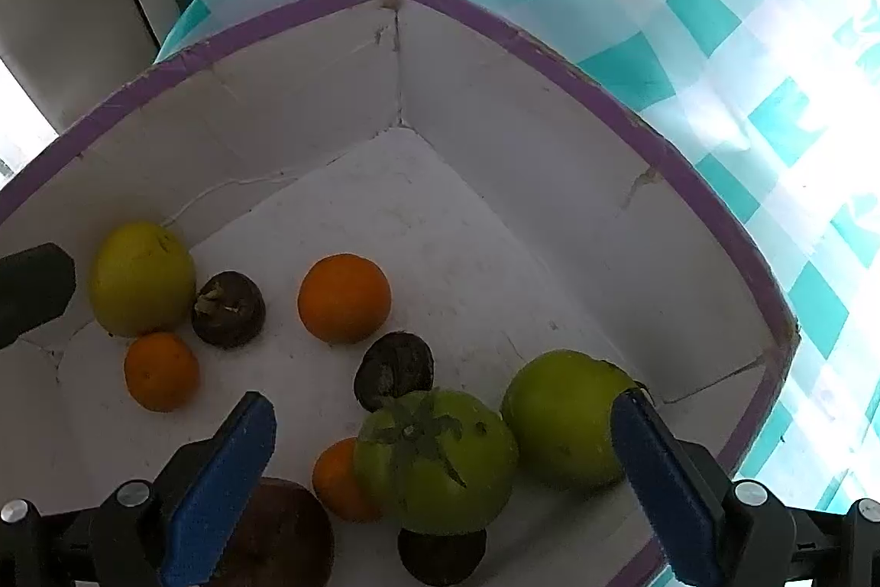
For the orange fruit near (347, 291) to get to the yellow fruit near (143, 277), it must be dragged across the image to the left.
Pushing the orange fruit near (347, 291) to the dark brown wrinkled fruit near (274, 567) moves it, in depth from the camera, closer
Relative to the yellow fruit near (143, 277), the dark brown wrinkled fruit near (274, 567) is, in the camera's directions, 8.3 cm right, 11.0 cm down and 5.1 cm back.
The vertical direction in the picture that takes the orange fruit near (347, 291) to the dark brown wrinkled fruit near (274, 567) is down.
